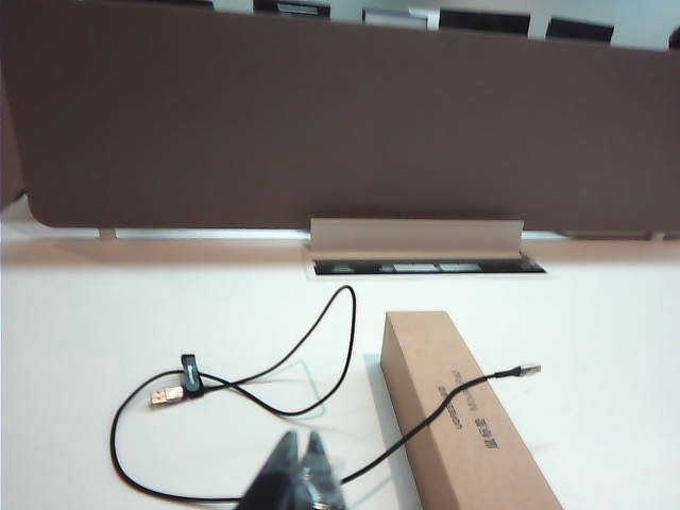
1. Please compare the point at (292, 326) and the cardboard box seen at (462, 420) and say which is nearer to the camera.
The cardboard box seen at (462, 420).
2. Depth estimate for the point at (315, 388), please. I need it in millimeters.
Around 481 millimeters.
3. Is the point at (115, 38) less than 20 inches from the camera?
No.
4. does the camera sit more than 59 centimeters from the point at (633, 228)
Yes.
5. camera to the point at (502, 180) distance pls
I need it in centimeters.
Around 82.6 centimeters.
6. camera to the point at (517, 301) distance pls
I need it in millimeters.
Around 682 millimeters.
